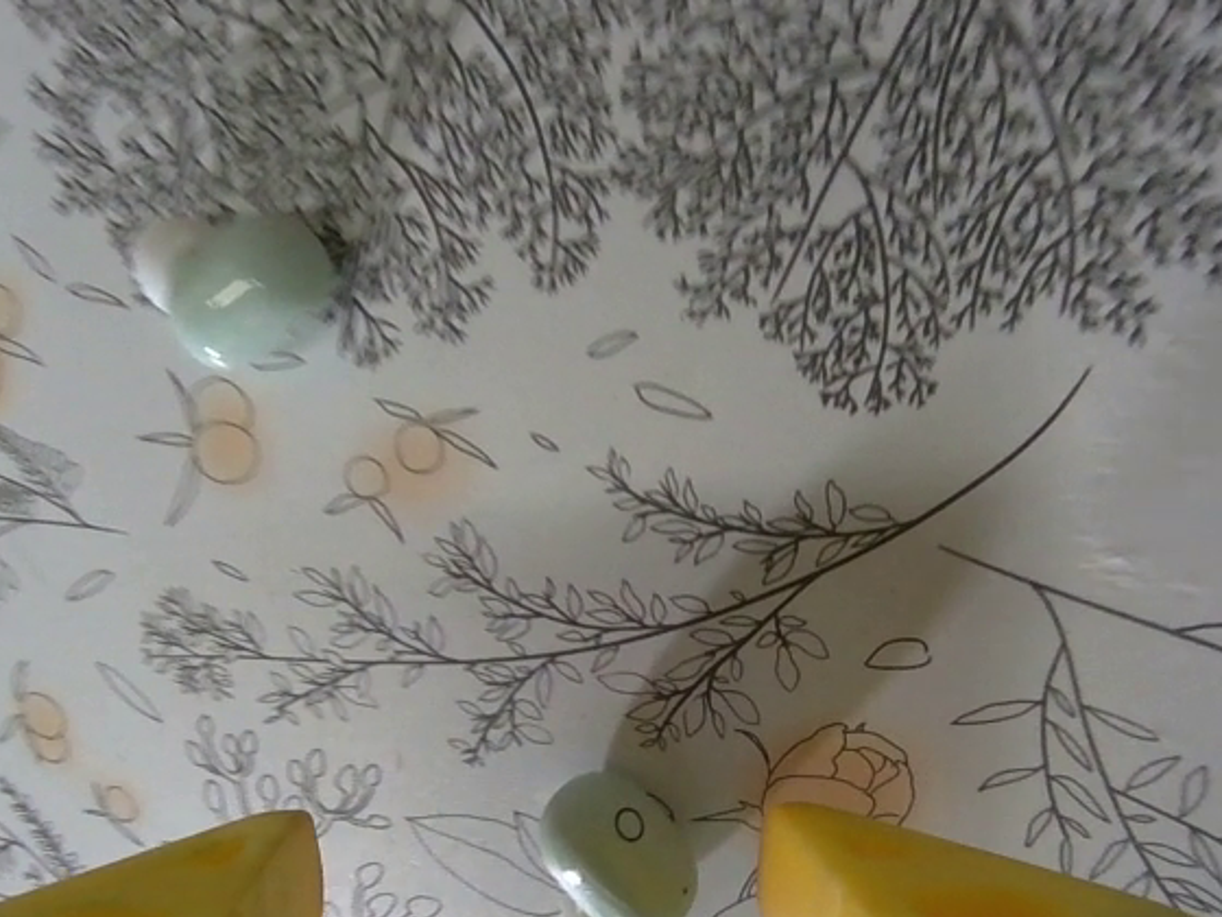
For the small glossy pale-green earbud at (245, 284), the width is 1.7 cm.
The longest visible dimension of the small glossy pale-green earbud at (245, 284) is 2.4 cm.
